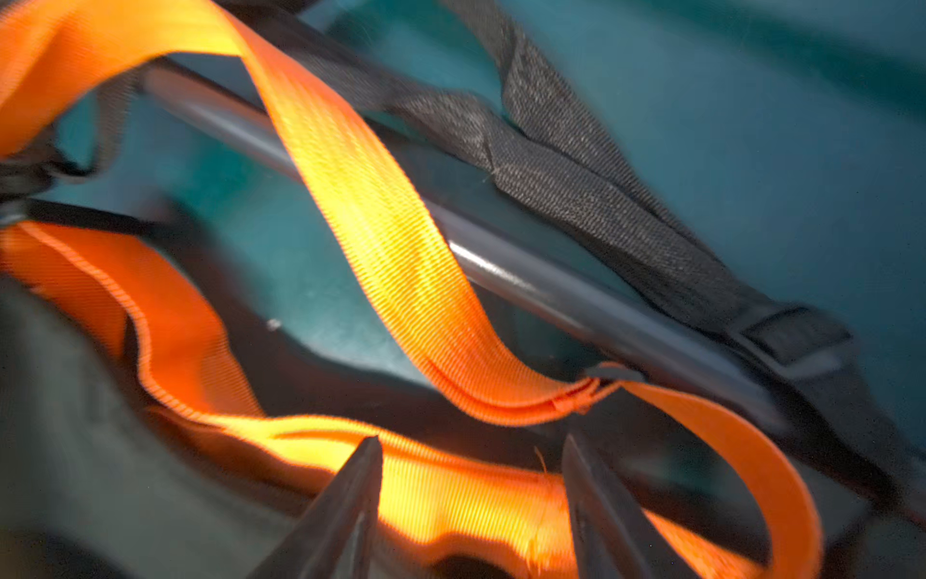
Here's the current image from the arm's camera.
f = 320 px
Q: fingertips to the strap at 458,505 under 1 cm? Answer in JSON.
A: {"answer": false}
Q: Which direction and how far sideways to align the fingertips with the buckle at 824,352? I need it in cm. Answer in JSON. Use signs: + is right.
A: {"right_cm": 9.5}
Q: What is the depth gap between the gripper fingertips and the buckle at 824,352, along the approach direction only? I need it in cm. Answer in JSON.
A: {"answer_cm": 1.0}
